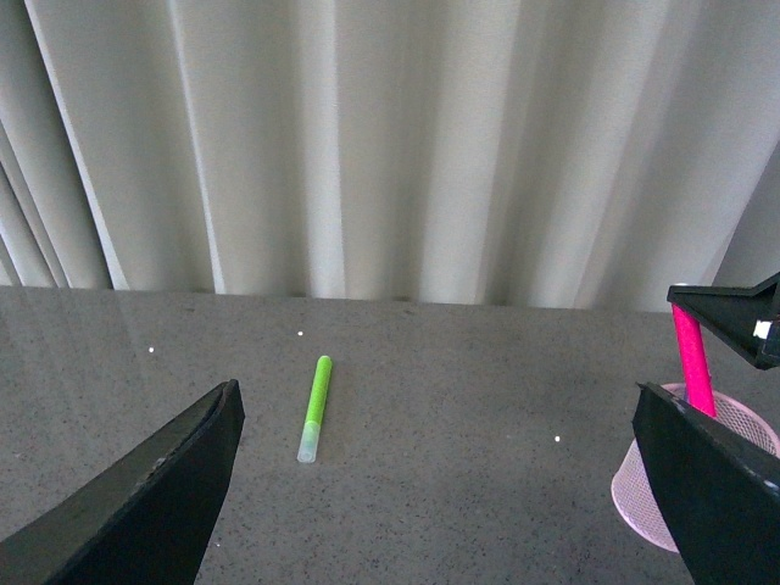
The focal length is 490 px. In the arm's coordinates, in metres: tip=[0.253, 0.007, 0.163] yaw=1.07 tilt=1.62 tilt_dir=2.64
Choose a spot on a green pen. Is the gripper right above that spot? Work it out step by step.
Green pen: pixel (307, 451)
Where the gripper would land: below the picture
Error right in the picture ≈ -0.073 m
Error up in the picture ≈ 0.243 m
Picture right, in the arm's axes = (cos(yaw), sin(yaw)) = (cos(1.07), sin(1.07)) = (0.480, 0.877)
Picture up, in the arm's axes = (-sin(yaw), cos(yaw)) = (-0.877, 0.480)
Move = error right × picture right + error up × picture up = -0.073 × (0.480, 0.877) + 0.243 × (-0.877, 0.480) = (-0.248, 0.053) m
New position = tip + move = (0.253, 0.007) + (-0.248, 0.053) = (0.005, 0.060) m
Length of the move = √((-0.248)² + 0.053²) = 0.254 m
Lined up (within 0.02 m)? 0.254 ≥ 0.02, so no
